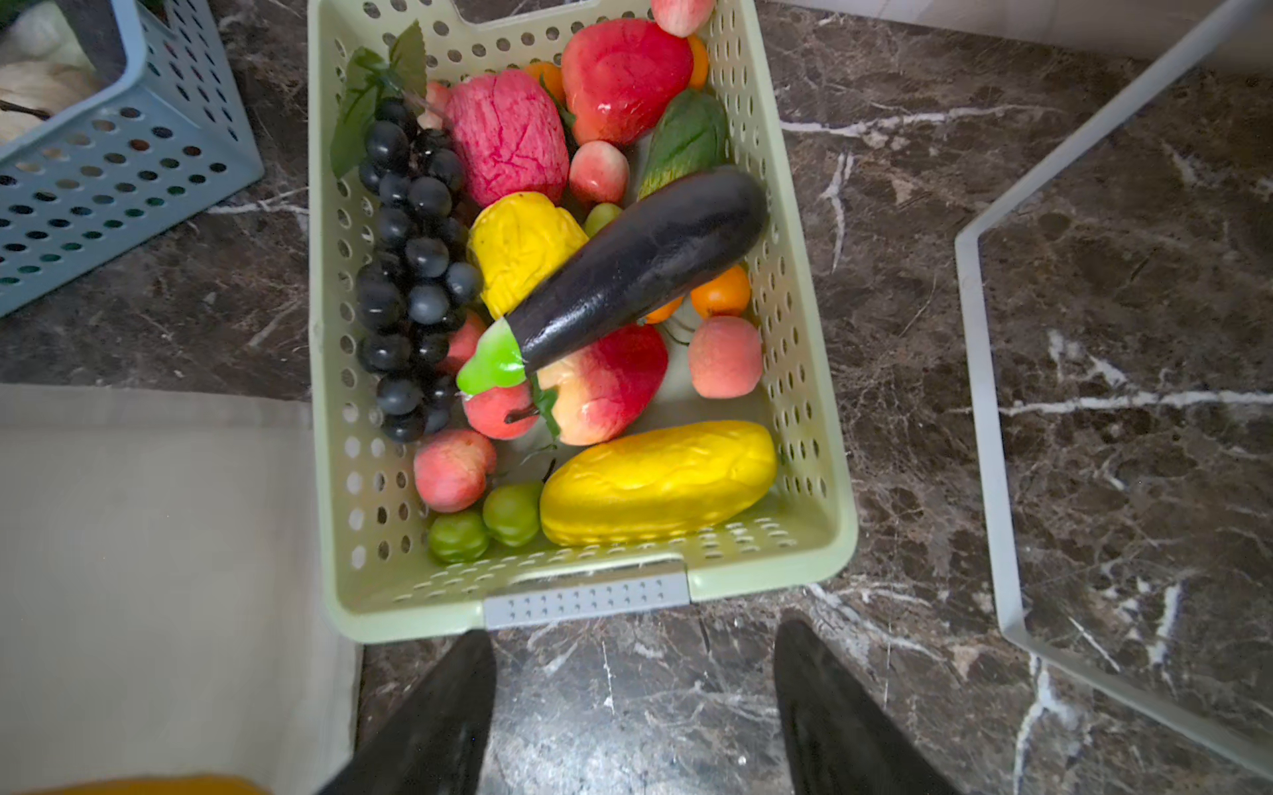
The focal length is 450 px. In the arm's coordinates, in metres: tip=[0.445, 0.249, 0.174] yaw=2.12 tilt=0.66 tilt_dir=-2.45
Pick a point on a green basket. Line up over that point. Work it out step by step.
Green basket: at (585, 598)
Where the gripper would land: (652, 574)
Offset right in the picture: about -0.025 m
Offset up in the picture: about -0.008 m
Picture right, in the arm's axes = (cos(yaw), sin(yaw)) = (cos(2.12), sin(2.12)) = (-0.522, 0.853)
Picture up, in the arm's axes = (-sin(yaw), cos(yaw)) = (-0.853, -0.522)
Move = offset right * picture right + offset up * picture up = -0.025 * (-0.522, 0.853) + (-0.008) * (-0.853, -0.522) = (0.020, -0.017) m
New position = tip + move = (0.445, 0.249) + (0.020, -0.017) = (0.465, 0.232) m
Length of the move = sqrt(0.020^2 + (-0.017)^2) = 0.026 m
Lined up to begin with (within 0.02 m)? 0.026 >= 0.02, so no
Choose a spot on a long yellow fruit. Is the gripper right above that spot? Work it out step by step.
Long yellow fruit: at (658, 482)
Where the gripper would land: (652, 574)
Offset right in the picture: about 0.001 m
Offset up in the picture: about 0.032 m
Picture right, in the arm's axes = (cos(yaw), sin(yaw)) = (cos(2.12), sin(2.12)) = (-0.522, 0.853)
Picture up, in the arm's axes = (-sin(yaw), cos(yaw)) = (-0.853, -0.522)
Move = offset right * picture right + offset up * picture up = 0.001 * (-0.522, 0.853) + 0.032 * (-0.853, -0.522) = (-0.028, -0.016) m
New position = tip + move = (0.445, 0.249) + (-0.028, -0.016) = (0.417, 0.233) m
Length of the move = sqrt((-0.028)^2 + (-0.016)^2) = 0.032 m
Lined up (within 0.02 m)? 0.032 >= 0.02, so no
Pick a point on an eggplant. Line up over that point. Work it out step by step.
Eggplant: at (640, 269)
Where the gripper would land: (652, 574)
Offset right in the picture: about -0.003 m
Offset up in the picture: about 0.113 m
Picture right, in the arm's axes = (cos(yaw), sin(yaw)) = (cos(2.12), sin(2.12)) = (-0.522, 0.853)
Picture up, in the arm's axes = (-sin(yaw), cos(yaw)) = (-0.853, -0.522)
Move = offset right * picture right + offset up * picture up = -0.003 * (-0.522, 0.853) + 0.113 * (-0.853, -0.522) = (-0.095, -0.062) m
New position = tip + move = (0.445, 0.249) + (-0.095, -0.062) = (0.350, 0.187) m
Length of the move = sqrt((-0.095)^2 + (-0.062)^2) = 0.113 m
Lined up to begin with (within 0.02 m)? 0.113 >= 0.02, so no
